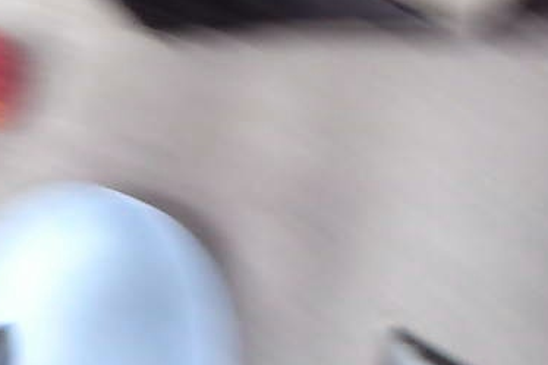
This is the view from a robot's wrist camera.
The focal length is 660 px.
Query: Find: distance between gripper tips and the plate near [98, 362]. I need it in cm. Number only.
Result: 27.1
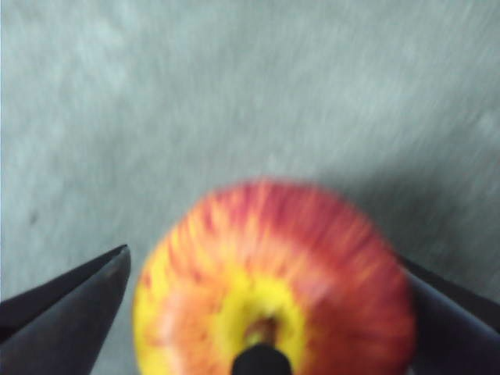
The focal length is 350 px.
Query: Find: distance between gripper tips and the apple near [273, 266]. I need it in cm. Number only.
Result: 6.2
